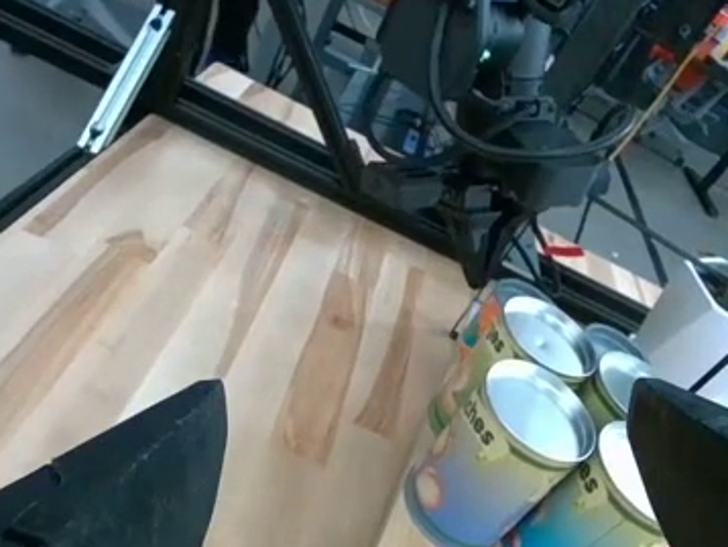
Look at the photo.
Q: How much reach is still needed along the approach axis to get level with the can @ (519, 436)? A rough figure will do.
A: 191 millimeters
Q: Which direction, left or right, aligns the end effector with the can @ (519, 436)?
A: right
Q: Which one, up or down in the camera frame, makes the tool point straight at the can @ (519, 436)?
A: down
